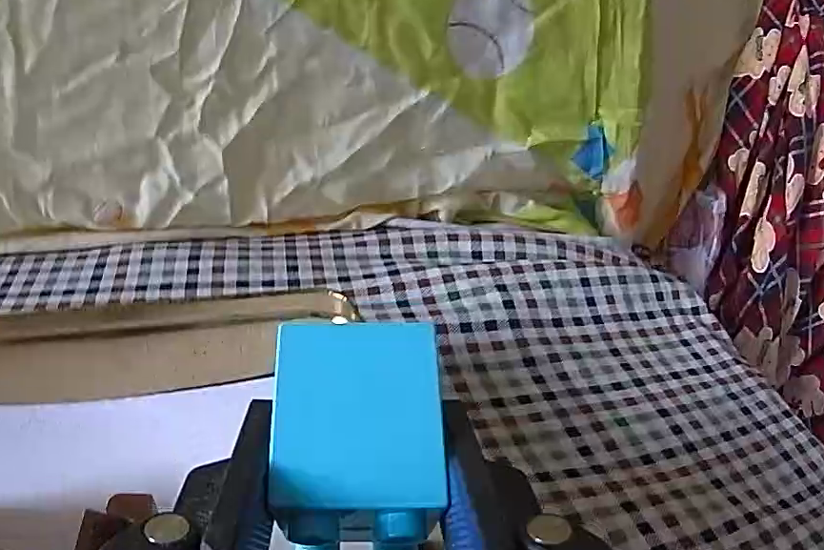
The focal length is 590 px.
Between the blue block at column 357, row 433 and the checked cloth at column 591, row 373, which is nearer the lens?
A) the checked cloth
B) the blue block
B
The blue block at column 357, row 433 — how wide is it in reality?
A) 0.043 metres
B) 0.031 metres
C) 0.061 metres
B
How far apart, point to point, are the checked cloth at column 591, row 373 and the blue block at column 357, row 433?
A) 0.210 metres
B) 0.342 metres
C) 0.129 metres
A
